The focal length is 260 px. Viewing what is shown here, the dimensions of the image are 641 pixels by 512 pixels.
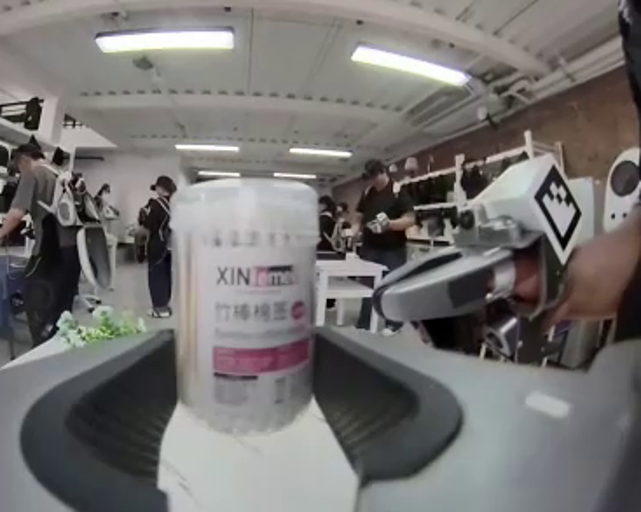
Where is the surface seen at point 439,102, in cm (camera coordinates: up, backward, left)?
(181.4, -300.8, -160.3)

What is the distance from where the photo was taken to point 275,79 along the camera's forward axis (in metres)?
2.722

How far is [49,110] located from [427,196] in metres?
5.389

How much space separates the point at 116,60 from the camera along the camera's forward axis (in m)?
1.737

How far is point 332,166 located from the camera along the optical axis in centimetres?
500.3

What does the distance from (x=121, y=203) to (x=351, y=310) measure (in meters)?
4.485

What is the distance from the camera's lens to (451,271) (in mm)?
189

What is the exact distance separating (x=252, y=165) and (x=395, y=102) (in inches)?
108.58

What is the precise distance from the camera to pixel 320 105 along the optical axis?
344.2 cm

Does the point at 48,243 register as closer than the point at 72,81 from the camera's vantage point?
Yes

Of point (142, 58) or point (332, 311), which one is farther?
point (332, 311)

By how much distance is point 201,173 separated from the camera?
4399 mm

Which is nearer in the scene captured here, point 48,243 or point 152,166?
point 48,243

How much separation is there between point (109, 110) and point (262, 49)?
282.1 cm

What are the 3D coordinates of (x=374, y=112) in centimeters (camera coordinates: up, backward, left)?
(209.0, -370.4, -91.7)

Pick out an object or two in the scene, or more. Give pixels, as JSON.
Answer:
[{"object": "container", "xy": [245, 303]}]

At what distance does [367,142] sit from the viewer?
191.08 inches

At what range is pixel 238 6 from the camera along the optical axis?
1.284m
